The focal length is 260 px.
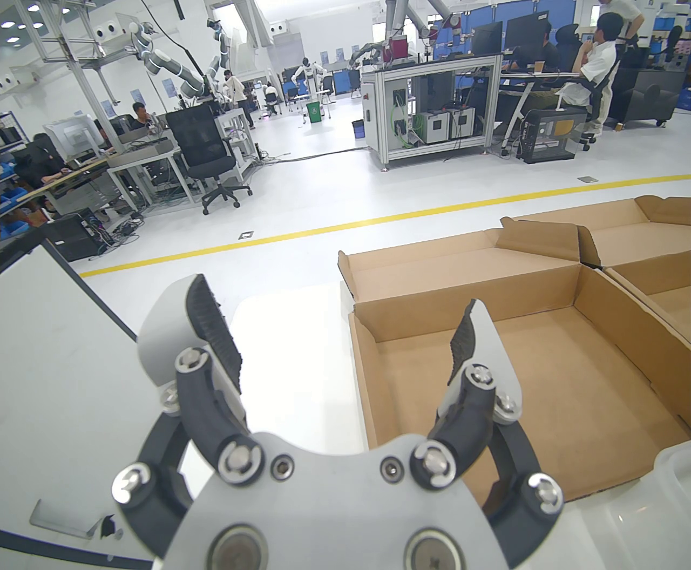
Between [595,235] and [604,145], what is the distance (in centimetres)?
354.0

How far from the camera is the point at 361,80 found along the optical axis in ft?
9.248

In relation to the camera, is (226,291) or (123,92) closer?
(226,291)

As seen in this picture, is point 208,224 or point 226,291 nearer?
point 226,291

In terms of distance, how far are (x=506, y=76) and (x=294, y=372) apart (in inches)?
132.78

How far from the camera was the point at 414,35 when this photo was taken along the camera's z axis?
2930 mm

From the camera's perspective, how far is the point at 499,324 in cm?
35.1

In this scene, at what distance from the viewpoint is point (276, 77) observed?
18.273 ft

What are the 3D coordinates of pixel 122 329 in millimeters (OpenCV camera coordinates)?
(-455, 88, 530)

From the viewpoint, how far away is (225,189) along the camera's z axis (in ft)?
9.643

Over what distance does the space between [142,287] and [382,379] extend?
2.294 meters

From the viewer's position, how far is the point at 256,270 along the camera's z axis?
1858 millimetres

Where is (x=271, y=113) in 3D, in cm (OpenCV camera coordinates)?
(-150.3, -411.6, 592.0)

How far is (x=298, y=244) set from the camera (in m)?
2.023

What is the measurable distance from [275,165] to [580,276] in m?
4.121

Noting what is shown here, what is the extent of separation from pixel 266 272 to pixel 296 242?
0.377 m

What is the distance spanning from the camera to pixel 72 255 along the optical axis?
2.663 metres

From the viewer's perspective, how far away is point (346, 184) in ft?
9.083

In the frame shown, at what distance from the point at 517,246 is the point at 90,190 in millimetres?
4417

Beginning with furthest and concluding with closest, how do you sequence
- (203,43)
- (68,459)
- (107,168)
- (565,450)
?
(203,43), (107,168), (68,459), (565,450)

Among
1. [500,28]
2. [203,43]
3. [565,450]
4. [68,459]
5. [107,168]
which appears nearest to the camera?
[565,450]

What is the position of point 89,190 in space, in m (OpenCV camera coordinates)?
(-3.070, -1.224, 3.025)

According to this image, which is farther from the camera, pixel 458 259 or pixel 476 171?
pixel 476 171
